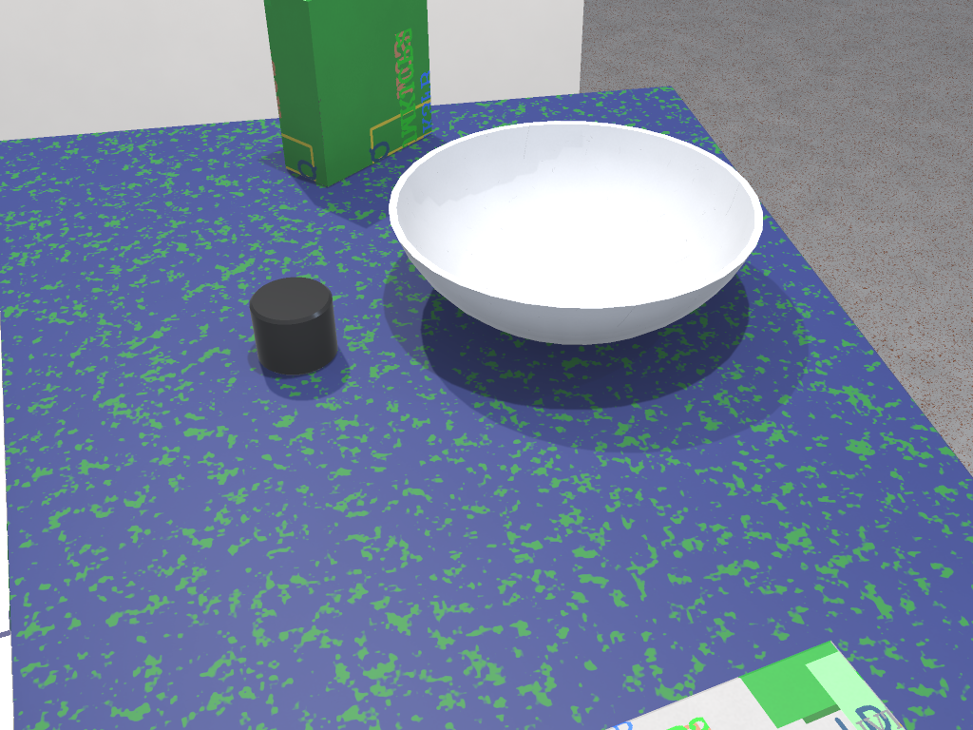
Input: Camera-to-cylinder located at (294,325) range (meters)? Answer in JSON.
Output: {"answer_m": 0.386}
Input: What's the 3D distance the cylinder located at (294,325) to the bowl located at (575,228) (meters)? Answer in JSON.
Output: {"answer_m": 0.144}
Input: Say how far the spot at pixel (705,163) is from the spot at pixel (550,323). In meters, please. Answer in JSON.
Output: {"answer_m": 0.124}
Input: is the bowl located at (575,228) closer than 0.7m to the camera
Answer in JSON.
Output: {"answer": true}
